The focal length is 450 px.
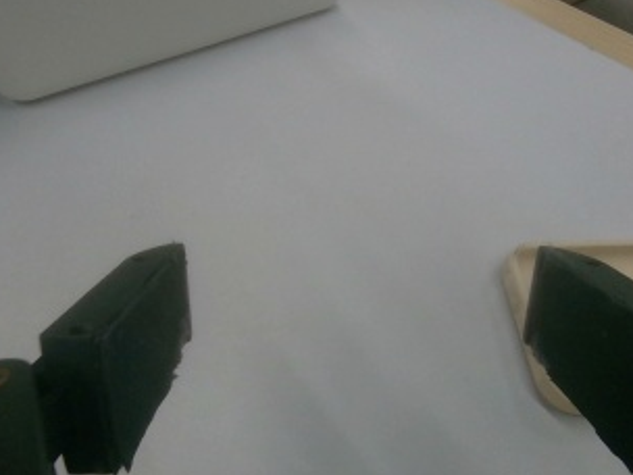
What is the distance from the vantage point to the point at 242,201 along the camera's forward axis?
0.802 feet

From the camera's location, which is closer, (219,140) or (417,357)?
(417,357)

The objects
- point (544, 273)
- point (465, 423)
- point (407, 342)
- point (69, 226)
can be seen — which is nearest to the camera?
point (544, 273)

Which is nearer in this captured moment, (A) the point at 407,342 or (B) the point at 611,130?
(A) the point at 407,342

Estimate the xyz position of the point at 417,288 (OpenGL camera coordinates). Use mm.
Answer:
(48, -24, -214)

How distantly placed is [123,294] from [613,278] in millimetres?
86

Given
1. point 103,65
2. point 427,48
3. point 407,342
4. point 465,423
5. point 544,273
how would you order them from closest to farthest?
point 544,273
point 465,423
point 407,342
point 103,65
point 427,48

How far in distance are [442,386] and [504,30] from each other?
0.974 ft

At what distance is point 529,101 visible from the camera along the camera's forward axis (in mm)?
301

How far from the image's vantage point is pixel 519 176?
259mm

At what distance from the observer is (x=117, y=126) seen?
10.97 inches

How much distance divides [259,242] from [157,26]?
171 mm

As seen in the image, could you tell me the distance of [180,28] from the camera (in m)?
0.302

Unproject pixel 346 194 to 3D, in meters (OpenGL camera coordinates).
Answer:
(0.017, 0.023, -0.248)

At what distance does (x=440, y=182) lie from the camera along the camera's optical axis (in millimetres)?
255

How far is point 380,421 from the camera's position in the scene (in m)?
0.178

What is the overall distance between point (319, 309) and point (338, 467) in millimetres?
66

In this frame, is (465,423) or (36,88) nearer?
(465,423)

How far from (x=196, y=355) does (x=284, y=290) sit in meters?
0.048

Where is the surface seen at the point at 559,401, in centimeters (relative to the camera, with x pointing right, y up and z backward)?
(9.8, -6.6, -18.2)

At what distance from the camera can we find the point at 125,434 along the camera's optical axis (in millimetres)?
71

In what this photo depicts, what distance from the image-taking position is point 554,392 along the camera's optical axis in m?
0.185

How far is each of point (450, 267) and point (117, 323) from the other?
0.180m
